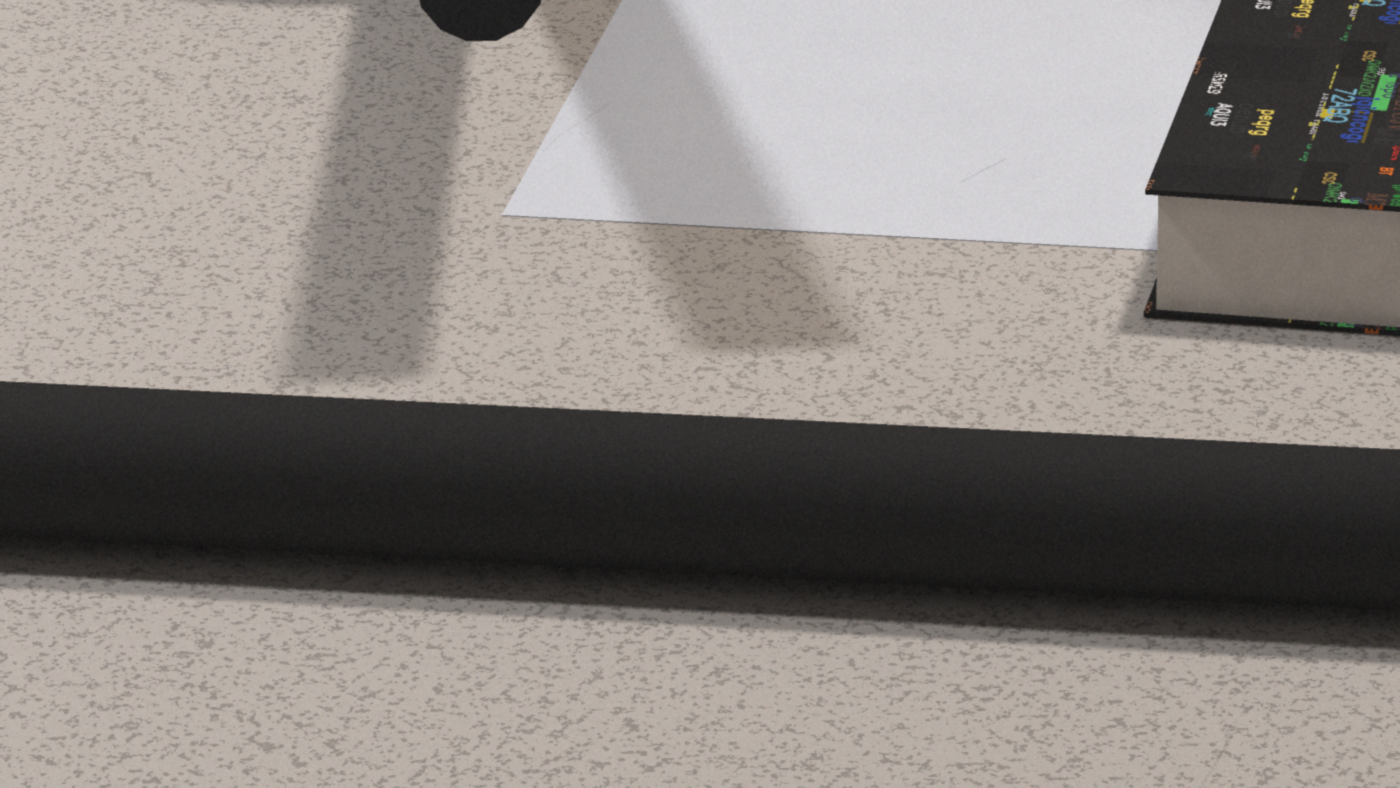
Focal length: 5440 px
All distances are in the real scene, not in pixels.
Between pixel (115, 505) and pixel (1173, 759), how far is it? Use a full sentence.
Measured point to point, pixel (1173, 759) and pixel (115, 505) are 17 cm apart.
which is deeper pixel (1188, 1) or pixel (310, 469)
Use a full sentence.
In terms of distance to the camera, between pixel (1188, 1) and pixel (310, 469) the larger belongs to pixel (1188, 1).
If I drew a straight line from pixel (1188, 1) to pixel (1086, 537), how long would it be? Use a full sentence.
The actual distance between pixel (1188, 1) and pixel (1086, 537) is close to 27 cm.
Need the closer of pixel (1281, 51) and pixel (1086, 537) to the camera. Use a full sentence.
Comparing pixel (1281, 51) and pixel (1086, 537), the smaller distance from the camera belongs to pixel (1086, 537).
How far does the camera sit from pixel (191, 530)? Use a full sentence.
Pixel (191, 530) is at a depth of 85 cm.
How far is pixel (1281, 51) away from pixel (310, 469)? Use a full sentence.
Measured in 3D, the distance from pixel (1281, 51) to pixel (310, 469) is 23 cm.
